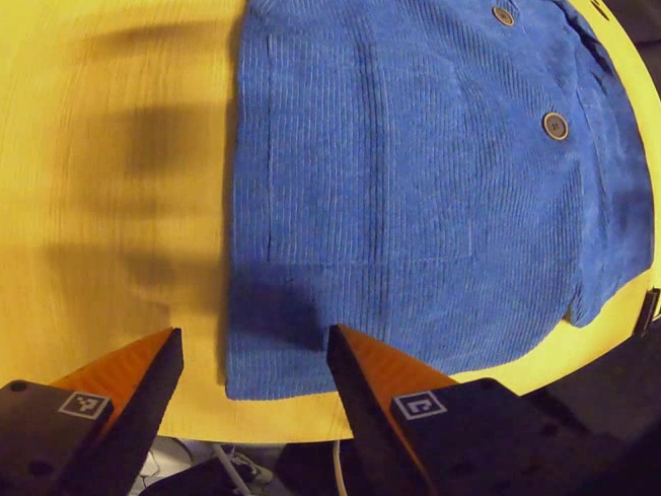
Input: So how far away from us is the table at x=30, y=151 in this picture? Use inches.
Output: 5.2
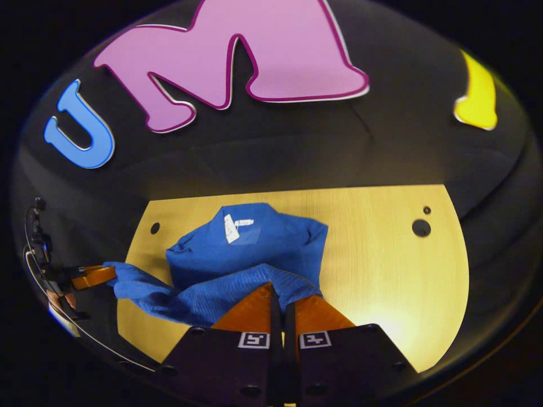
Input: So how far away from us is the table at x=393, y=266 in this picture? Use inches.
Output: 12.1
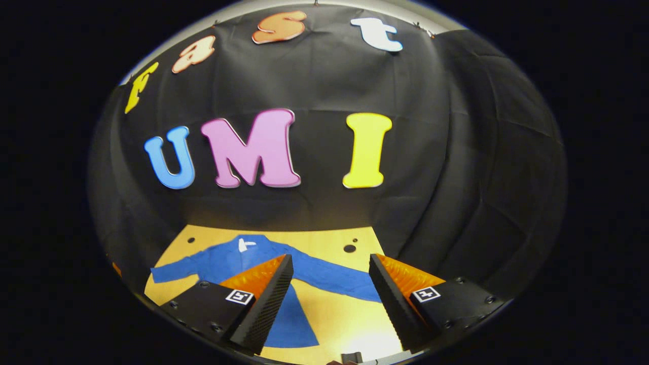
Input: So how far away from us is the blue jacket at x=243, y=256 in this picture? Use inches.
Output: 22.9
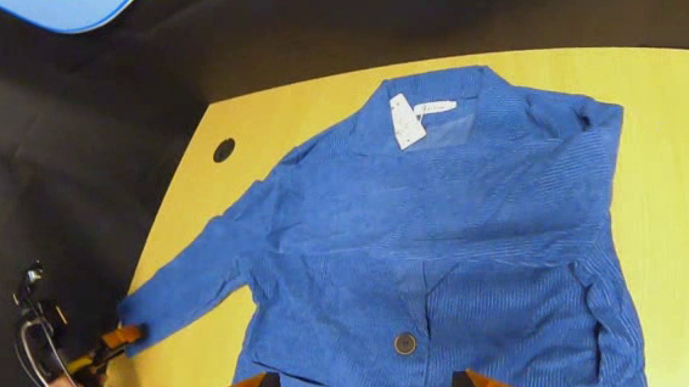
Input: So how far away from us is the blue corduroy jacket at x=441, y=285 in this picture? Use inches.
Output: 14.3
